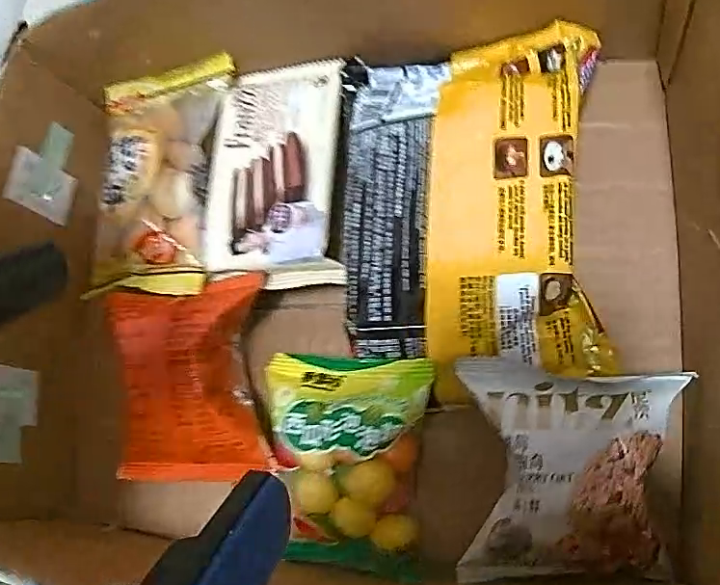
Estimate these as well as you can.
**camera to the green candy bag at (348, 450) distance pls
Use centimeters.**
21.6 cm

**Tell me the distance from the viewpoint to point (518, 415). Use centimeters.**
19.0 cm

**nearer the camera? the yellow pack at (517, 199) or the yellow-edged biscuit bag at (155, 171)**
the yellow pack

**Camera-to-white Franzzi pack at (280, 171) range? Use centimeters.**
26.9 cm

